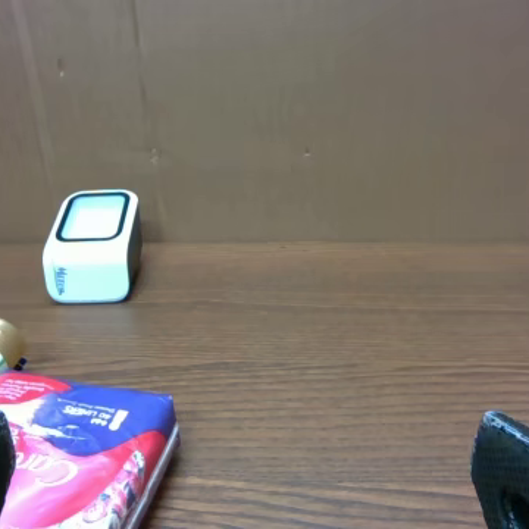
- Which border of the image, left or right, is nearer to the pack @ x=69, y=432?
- left
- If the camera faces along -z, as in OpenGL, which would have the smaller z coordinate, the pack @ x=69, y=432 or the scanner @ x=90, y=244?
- the scanner
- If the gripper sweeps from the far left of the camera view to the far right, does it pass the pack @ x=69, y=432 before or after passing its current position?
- before
